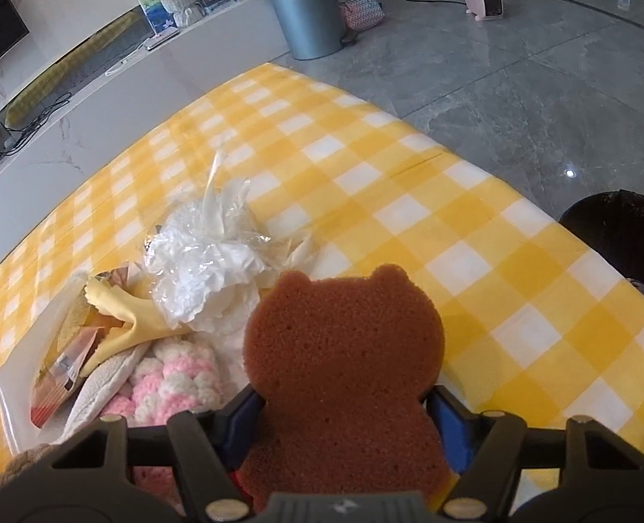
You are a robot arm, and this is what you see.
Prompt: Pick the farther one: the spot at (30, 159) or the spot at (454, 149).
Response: The spot at (30, 159)

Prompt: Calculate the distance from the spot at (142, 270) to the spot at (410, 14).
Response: Approx. 1.723 m

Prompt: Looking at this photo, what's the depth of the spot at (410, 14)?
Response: Approx. 1.522 m

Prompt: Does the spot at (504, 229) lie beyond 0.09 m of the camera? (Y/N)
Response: Y

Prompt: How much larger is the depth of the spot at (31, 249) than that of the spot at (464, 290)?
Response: Approx. 0.207 m

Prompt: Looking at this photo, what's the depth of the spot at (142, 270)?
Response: Approx. 0.303 m

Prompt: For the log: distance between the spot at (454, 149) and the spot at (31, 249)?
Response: Approx. 0.857 m

